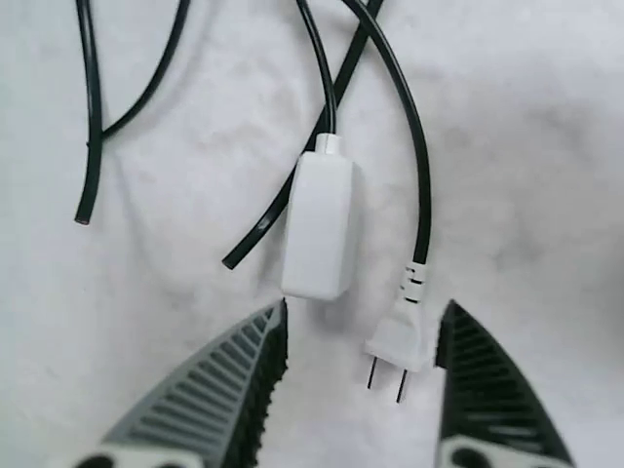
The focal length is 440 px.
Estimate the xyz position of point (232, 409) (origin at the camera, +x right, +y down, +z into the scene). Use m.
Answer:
(-0.014, 0.036, 0.088)

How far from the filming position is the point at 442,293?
0.525ft

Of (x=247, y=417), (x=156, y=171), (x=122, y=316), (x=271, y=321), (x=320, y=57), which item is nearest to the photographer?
(x=247, y=417)

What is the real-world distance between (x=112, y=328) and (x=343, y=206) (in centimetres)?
12.4

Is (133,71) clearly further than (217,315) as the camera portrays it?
No

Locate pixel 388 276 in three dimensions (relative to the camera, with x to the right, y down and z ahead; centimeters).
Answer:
(3.1, 1.7, 16.2)

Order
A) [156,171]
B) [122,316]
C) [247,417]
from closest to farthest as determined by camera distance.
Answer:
[247,417], [156,171], [122,316]

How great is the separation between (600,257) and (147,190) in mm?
162

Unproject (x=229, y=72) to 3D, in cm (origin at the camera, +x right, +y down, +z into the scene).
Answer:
(-2.6, -5.4, 15.5)

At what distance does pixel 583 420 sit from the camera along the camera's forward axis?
0.162 metres

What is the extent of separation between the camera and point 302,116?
15.4 cm

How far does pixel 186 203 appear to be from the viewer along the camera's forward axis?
0.560 ft

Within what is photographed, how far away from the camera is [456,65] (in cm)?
14.0

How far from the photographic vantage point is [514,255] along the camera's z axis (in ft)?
0.499

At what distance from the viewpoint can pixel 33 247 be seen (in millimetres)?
190

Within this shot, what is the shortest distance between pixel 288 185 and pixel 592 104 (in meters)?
0.099

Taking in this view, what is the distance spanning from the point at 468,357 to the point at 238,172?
3.97 inches

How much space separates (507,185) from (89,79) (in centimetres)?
15.2

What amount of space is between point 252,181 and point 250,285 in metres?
0.041

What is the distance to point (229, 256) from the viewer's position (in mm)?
162

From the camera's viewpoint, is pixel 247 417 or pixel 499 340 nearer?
pixel 247 417

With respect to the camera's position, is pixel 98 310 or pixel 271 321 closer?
pixel 271 321

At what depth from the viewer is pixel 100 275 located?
0.187m
